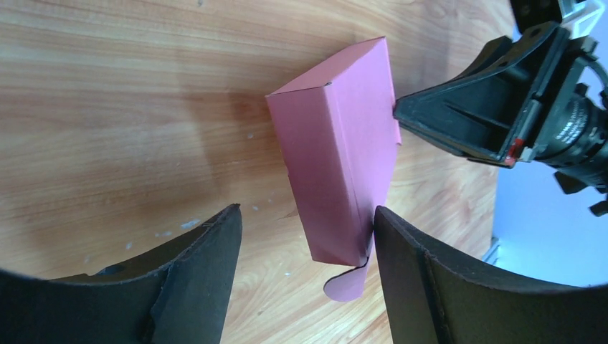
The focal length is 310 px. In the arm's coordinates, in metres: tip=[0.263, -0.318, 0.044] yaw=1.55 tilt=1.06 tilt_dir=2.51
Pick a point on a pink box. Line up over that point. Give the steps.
Pink box: at (336, 127)
Spot straight below the gripper: (306, 211)
Offset right in the picture ≈ -0.014 m (as if seen from straight overhead; perspective puts the point's pixel right of the landing spot)
Offset up in the picture ≈ 0.038 m
Picture right, in the arm's axes = (cos(yaw), sin(yaw)) = (cos(1.55), sin(1.55)) = (0.021, 1.000)
Picture up, in the arm's axes = (-sin(yaw), cos(yaw)) = (-1.000, 0.021)
Move = offset right × picture right + offset up × picture up = -0.014 × (0.021, 1.000) + 0.038 × (-1.000, 0.021) = (-0.038, -0.013) m
Goal = tip + move = (0.263, -0.318) + (-0.038, -0.013) = (0.225, -0.331) m
Length of the move = √((-0.038)² + (-0.013)²) = 0.040 m
Lined up before the move (within 0.02 m)? 0.040 ≥ 0.02, so no
